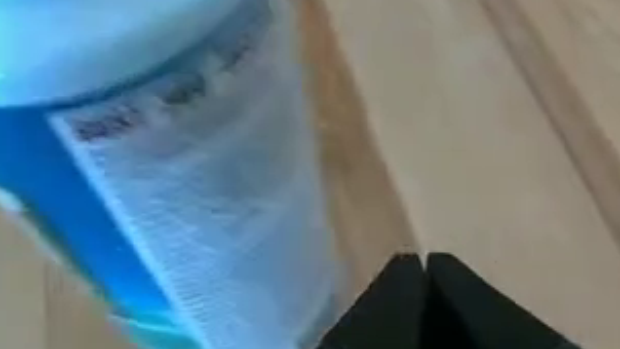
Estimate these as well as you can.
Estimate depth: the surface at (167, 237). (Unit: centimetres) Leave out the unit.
12.8
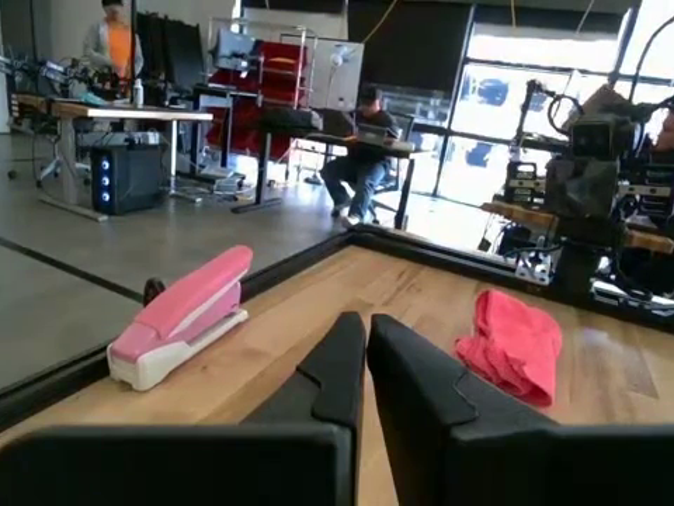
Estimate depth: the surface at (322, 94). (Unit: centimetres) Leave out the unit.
440.2
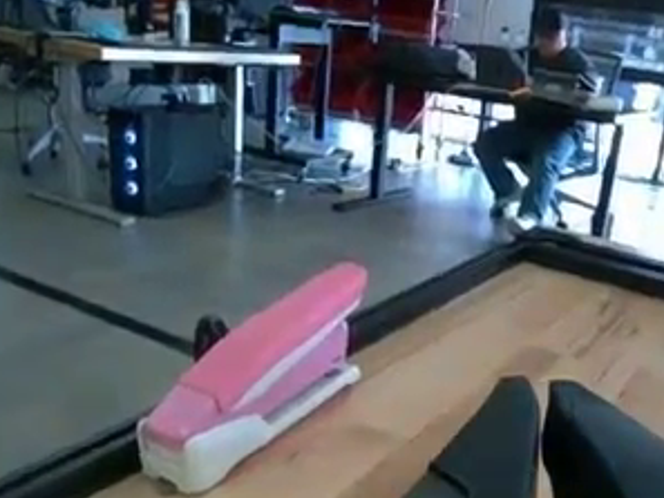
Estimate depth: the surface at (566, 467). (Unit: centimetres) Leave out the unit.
8.4
